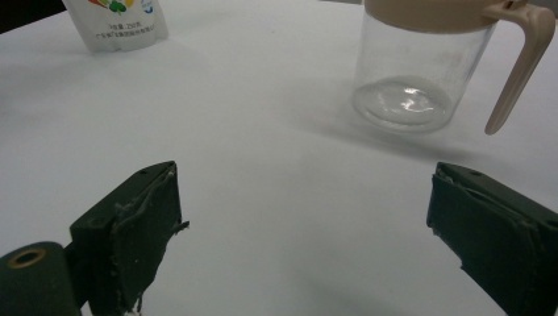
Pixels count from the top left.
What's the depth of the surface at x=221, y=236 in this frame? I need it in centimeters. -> That's 16.3 cm.
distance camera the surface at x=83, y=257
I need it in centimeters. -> 6.0 cm or so.
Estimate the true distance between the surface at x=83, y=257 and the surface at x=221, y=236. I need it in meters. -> I get 0.106 m.
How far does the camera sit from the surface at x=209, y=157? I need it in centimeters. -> 20.7 cm, roughly.
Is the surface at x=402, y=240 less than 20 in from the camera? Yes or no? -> Yes.
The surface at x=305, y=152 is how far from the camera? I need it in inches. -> That's 8.1 in.
